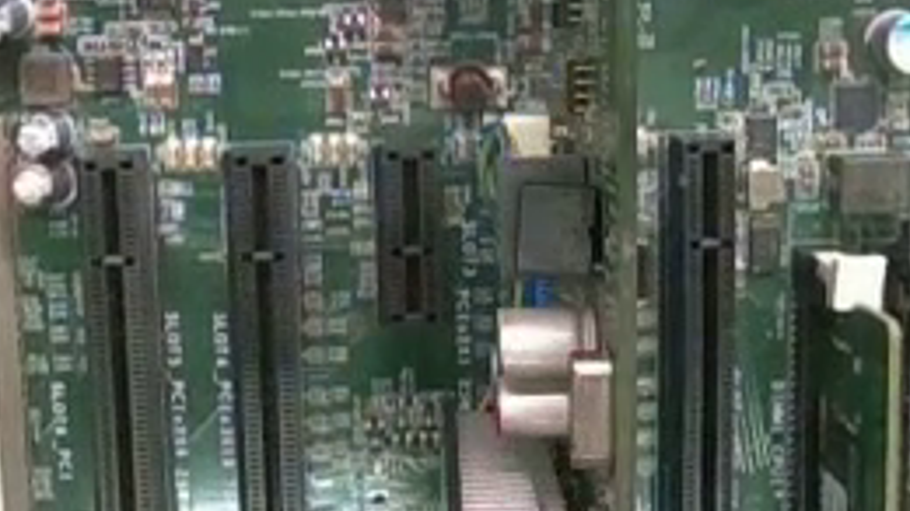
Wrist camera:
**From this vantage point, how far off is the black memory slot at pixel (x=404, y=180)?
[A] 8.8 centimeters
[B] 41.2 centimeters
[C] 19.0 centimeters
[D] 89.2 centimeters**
C

